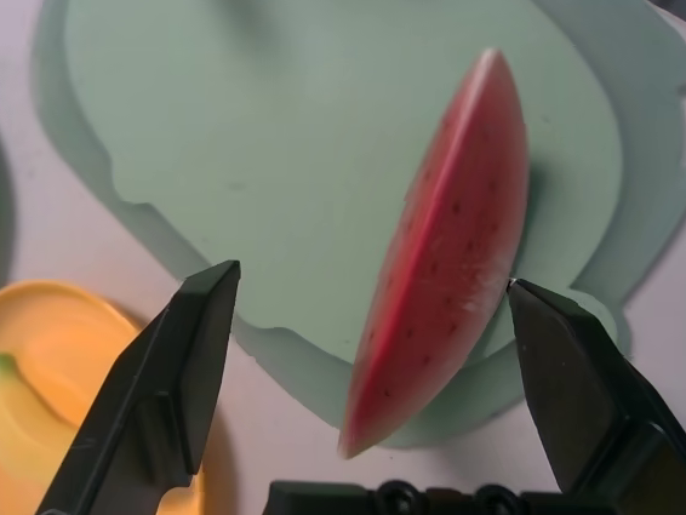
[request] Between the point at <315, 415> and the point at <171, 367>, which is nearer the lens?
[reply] The point at <171, 367>.
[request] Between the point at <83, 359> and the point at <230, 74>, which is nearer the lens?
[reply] The point at <230, 74>.
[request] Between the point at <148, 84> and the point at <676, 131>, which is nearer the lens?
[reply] The point at <676, 131>.
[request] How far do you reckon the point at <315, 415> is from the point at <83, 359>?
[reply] 14.6 centimeters.
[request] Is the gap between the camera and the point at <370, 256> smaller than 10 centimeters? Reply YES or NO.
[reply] NO.
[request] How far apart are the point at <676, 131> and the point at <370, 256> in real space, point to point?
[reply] 12.4 centimeters.
